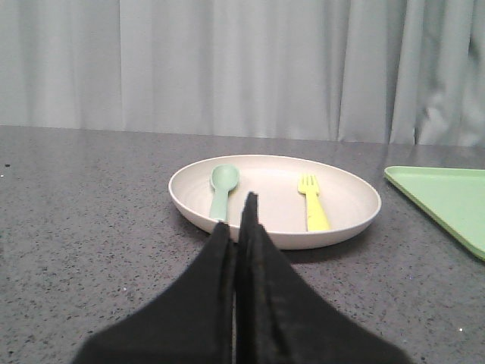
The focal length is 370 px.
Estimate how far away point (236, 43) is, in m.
0.71
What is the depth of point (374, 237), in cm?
36.9
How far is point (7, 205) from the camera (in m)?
0.40
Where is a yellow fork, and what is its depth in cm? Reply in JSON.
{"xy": [317, 221], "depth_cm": 36.2}
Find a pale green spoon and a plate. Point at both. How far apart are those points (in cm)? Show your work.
Pale green spoon: pixel (224, 177), depth ≈ 45.7 cm
Plate: pixel (351, 201), depth ≈ 42.2 cm
Offset across the image ≈ 14.7 cm
Depth offset = 45.7 - 42.2 = 3.5 cm
Distance = sqrt(offset across the image^2 + depth offset^2) = sqrt(14.7^2 + 3.5^2) = 15.1 cm
